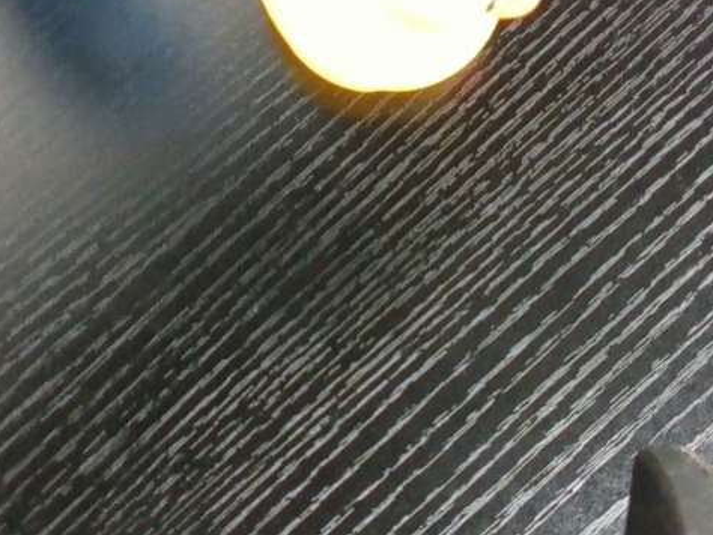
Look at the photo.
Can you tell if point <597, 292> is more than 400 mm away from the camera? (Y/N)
N

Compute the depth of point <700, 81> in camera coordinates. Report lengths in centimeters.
The depth is 19.7 cm.

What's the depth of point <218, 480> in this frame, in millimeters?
It's about 182 mm away.

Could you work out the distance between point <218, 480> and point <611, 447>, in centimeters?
Straight line: 8.0 cm.

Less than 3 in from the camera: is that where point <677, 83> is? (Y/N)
N

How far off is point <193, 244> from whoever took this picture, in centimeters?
It's roughly 18.7 cm from the lens.

